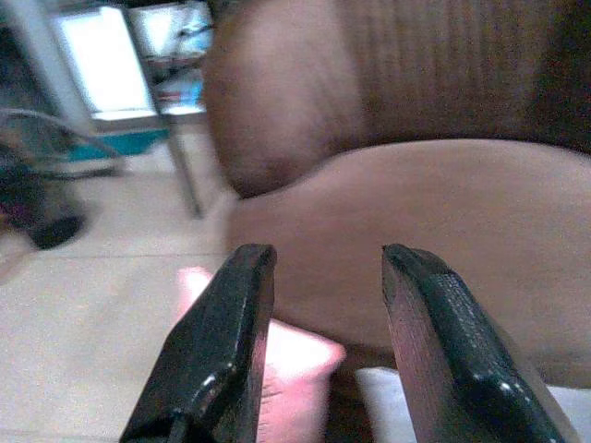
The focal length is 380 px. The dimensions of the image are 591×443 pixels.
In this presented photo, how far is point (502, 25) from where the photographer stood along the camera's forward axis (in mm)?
665

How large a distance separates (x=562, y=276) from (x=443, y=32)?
0.50 m

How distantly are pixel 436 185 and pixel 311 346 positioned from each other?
30.8cm

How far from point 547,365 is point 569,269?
109mm

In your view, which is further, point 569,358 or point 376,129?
point 376,129

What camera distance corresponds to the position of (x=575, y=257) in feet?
1.37

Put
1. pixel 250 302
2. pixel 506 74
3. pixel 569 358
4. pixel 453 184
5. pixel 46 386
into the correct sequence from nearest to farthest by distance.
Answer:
pixel 250 302 < pixel 569 358 < pixel 453 184 < pixel 506 74 < pixel 46 386

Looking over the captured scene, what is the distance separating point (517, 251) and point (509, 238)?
21 millimetres

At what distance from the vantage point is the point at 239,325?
63mm

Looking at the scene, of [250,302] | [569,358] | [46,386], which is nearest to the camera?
[250,302]

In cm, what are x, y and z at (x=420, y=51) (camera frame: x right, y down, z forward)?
(23.0, -32.3, 70.5)

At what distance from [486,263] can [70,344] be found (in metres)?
0.96

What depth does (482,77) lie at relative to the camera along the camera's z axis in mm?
697

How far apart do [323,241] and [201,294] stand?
0.43m

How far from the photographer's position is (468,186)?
54.7 cm

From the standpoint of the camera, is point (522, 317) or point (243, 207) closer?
point (522, 317)

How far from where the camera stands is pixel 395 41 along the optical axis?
70.6cm

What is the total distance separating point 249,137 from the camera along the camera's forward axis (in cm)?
59.8

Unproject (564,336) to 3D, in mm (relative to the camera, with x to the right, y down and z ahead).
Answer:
(266, 115, 373)

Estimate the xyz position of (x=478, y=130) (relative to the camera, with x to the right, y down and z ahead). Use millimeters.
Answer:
(361, -184, 749)

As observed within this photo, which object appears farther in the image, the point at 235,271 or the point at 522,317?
the point at 522,317

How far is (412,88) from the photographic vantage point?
727 mm

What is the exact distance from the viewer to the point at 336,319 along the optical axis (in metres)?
0.44
